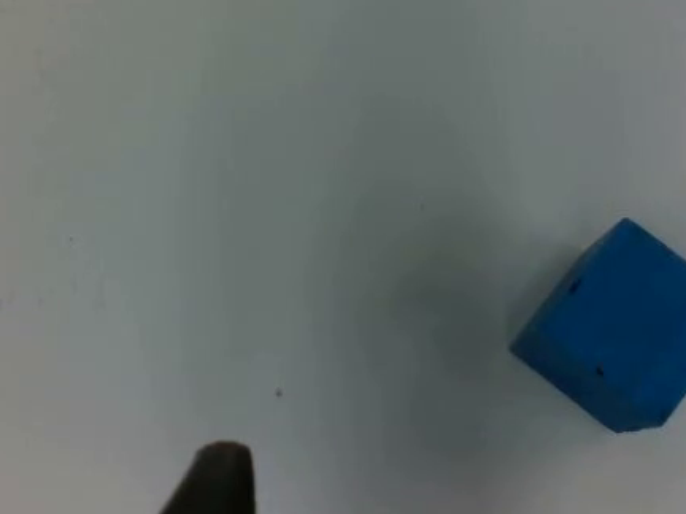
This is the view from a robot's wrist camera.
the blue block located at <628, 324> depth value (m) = 0.313
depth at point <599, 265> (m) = 0.319
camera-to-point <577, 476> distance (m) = 0.353
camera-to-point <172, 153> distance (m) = 0.377
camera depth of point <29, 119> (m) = 0.378
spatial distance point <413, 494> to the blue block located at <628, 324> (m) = 0.098
